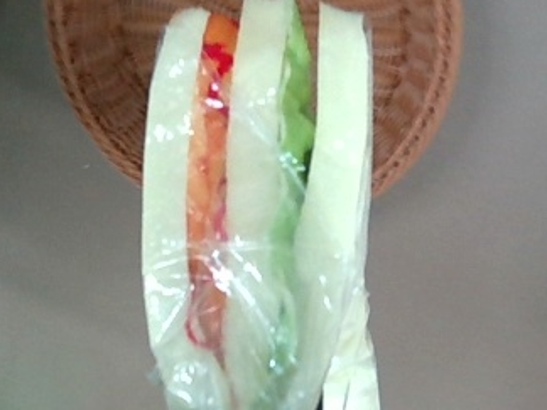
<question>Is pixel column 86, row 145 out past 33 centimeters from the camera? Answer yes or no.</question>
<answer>yes</answer>
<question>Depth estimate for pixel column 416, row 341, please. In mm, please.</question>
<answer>approx. 582 millimeters</answer>
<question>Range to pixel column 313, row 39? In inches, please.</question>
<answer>approx. 18.2 inches</answer>
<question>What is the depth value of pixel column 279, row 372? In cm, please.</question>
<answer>approx. 11.9 centimeters</answer>
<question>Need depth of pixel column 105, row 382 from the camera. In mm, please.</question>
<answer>approx. 680 millimeters</answer>
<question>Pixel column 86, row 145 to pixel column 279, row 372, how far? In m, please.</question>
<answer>approx. 0.492 meters</answer>
